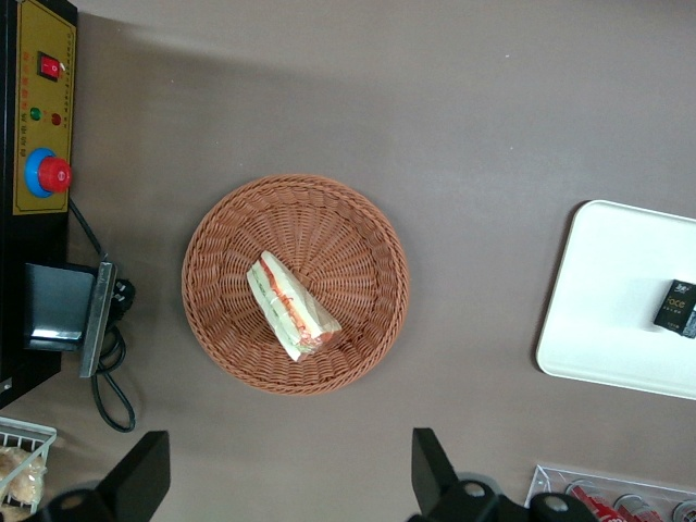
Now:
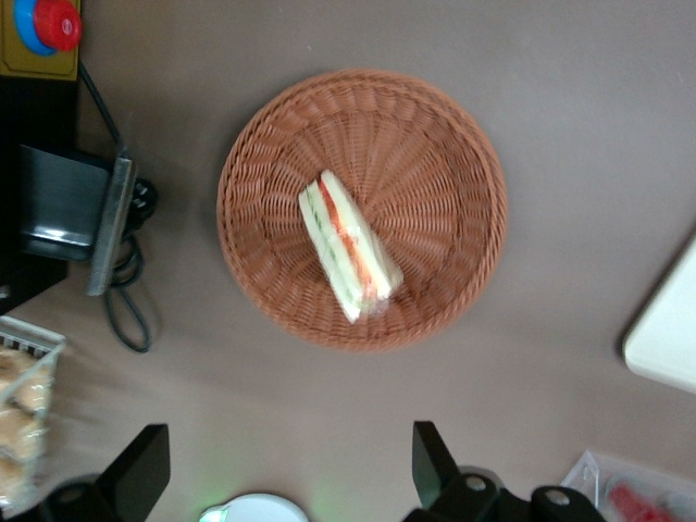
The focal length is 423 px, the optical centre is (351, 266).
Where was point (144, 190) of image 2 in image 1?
[122, 287]
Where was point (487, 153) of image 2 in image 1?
[382, 220]
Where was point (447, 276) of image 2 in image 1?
[376, 321]
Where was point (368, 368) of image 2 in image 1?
[328, 414]
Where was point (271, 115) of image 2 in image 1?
[216, 216]
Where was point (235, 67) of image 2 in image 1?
[187, 186]
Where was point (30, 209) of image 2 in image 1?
[31, 314]
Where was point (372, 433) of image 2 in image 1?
[343, 478]
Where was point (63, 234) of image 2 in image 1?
[57, 331]
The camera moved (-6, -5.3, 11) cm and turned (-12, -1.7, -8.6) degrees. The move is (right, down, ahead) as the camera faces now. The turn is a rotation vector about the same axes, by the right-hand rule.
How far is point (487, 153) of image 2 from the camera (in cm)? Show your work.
Same point in image 1: (382, 220)
Lens distortion: small
With the camera's turn undone = (382, 220) rotated by (12, 1.7, 8.6) degrees = (410, 133)
Parallax in x = 410 − 487 = -77 px
Pixels from centre = 410 − 351 = 59 px
Depth = (focal length × move right − pixels from centre × move ahead) ÷ parallax = (423 × (-6) − 59 × 11) ÷ (-77) = (-2538 − 649) ÷ (-77) = -3187 ÷ (-77) = 41.4 cm
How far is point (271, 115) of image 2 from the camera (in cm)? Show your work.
Same point in image 1: (216, 216)
Lens distortion: small
With the camera's turn undone = (216, 216) rotated by (12, 1.7, 8.6) degrees = (239, 104)
Parallax in x = 239 − 271 = -32 px
Pixels from centre = 239 − 351 = -112 px
Depth = (focal length × move right − pixels from centre × move ahead) ÷ parallax = (423 × (-6) − (-112) × 11) ÷ (-32) = (-2538 − (-1232)) ÷ (-32) = -1306 ÷ (-32) = 40.8 cm
